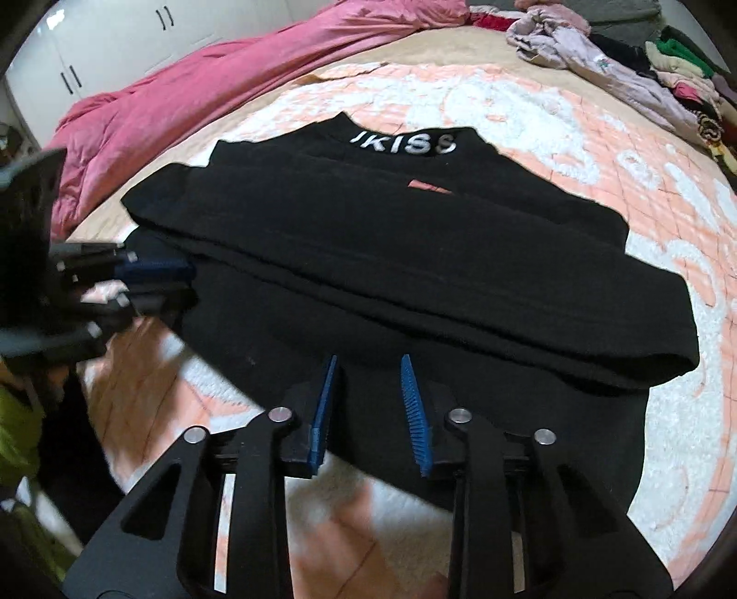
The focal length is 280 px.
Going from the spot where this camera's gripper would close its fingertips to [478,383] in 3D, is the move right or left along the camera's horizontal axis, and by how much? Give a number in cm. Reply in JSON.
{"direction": "right", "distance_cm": 4.6}

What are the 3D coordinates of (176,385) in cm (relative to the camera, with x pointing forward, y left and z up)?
(15.1, 12.9, -6.2)

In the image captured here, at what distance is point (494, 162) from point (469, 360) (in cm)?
16.2

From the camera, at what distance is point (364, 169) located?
7.98 inches

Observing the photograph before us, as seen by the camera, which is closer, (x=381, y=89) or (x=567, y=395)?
(x=567, y=395)

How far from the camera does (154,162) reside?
439 millimetres

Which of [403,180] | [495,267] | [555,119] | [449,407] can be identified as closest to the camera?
[449,407]

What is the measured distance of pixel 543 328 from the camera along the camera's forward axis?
4.27 inches

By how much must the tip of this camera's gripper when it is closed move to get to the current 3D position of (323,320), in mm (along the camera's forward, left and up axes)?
(7, 23, 23)

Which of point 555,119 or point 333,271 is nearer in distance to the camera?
point 333,271

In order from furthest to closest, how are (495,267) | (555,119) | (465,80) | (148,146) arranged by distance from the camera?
(148,146) → (465,80) → (555,119) → (495,267)

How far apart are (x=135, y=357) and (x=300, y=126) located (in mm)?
322

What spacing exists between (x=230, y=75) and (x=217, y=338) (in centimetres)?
66.3

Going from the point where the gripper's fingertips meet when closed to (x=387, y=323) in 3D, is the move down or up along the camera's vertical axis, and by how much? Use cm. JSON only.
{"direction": "up", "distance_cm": 2.3}

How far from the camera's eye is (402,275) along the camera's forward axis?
135 millimetres

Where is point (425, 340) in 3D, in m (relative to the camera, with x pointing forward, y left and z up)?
(0.125, -0.026, -0.021)

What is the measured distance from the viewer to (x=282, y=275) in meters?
0.153

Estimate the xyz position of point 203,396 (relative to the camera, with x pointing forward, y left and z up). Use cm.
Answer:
(14.5, 10.1, -6.3)

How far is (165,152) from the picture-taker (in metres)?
0.457

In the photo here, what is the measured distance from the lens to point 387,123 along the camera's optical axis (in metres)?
0.274

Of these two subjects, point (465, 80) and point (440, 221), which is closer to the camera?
point (440, 221)

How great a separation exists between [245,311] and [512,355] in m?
0.140

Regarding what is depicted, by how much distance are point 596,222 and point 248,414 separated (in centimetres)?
25.0

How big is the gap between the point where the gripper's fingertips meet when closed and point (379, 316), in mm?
26

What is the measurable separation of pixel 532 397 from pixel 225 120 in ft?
2.081

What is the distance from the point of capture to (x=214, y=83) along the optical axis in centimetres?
44.9

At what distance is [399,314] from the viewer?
0.420ft
